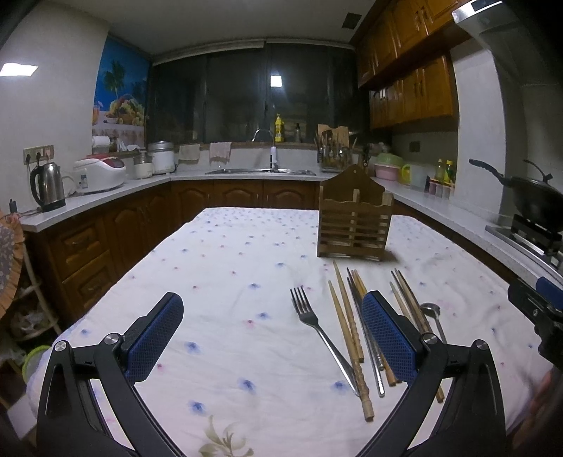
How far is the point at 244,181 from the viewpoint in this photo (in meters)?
1.459

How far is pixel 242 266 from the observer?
0.382 m

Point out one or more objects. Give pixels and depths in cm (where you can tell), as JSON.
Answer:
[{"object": "metal spoon", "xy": [431, 308], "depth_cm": 24.4}, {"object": "metal fork", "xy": [318, 330], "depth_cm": 23.5}, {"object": "wooden slatted utensil holder", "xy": [354, 225], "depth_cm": 39.4}, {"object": "white flowered cloth", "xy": [229, 281], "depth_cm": 33.5}, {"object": "rice cooker", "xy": [100, 174], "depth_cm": 88.3}, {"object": "kettle", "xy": [48, 186]}]

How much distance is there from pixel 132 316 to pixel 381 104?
2089mm

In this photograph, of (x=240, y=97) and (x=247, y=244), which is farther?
(x=240, y=97)

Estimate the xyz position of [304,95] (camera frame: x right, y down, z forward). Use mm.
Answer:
(334, -1360, 1852)

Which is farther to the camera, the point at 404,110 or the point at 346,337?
the point at 404,110

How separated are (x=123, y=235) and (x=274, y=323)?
1.120 m

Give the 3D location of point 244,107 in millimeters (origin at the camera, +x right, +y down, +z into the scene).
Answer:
(-269, -1250, 1928)

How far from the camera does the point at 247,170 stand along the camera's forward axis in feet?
6.258

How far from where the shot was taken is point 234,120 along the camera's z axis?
1976 mm

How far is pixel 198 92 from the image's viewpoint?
1895mm

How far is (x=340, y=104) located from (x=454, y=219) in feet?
5.865

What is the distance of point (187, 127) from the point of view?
2016 millimetres

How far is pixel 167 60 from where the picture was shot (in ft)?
5.558

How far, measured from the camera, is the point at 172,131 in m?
2.029

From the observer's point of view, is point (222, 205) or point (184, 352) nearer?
point (184, 352)

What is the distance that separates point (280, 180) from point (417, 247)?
1101 millimetres
